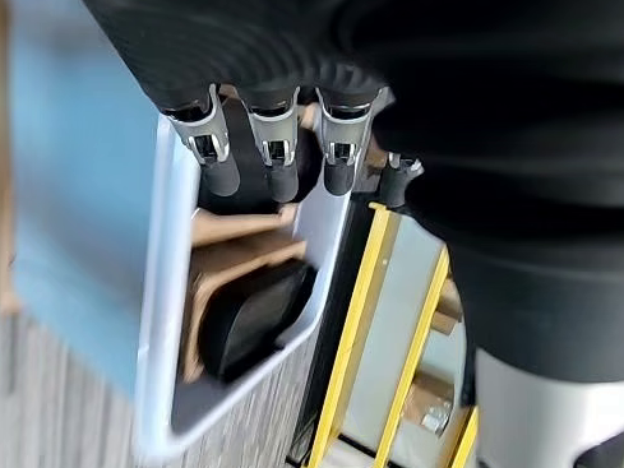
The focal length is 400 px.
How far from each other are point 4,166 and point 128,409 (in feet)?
2.144

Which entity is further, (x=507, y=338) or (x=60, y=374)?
(x=60, y=374)

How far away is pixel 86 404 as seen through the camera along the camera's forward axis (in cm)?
74.3

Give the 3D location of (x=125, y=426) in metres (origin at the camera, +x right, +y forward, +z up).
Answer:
(-0.421, 0.852, -0.435)

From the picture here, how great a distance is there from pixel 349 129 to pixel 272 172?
43mm

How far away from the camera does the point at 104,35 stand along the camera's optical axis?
0.301m

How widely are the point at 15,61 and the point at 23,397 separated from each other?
1.764 ft

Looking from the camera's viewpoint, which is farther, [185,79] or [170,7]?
[185,79]

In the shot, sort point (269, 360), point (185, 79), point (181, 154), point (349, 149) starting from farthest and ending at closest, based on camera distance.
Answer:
point (269, 360) > point (181, 154) > point (349, 149) > point (185, 79)

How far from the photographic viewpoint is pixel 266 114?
14.6cm

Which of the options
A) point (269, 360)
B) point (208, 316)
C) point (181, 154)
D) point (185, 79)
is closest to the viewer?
point (185, 79)

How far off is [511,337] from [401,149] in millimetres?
37

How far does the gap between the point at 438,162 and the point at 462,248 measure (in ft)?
0.048

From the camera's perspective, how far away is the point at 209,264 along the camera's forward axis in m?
0.429

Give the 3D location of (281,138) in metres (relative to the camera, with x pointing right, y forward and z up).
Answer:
(-0.012, 0.159, 0.037)

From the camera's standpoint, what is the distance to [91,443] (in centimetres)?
77.5

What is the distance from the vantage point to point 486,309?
0.221 ft

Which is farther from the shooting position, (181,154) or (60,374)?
(60,374)

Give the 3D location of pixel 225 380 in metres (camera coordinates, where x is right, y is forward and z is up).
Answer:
(-0.101, 0.444, -0.170)

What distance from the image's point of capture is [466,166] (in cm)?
6.3

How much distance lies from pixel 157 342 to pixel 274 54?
0.253 m

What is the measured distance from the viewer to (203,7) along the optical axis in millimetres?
75

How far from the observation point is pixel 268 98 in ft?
0.436
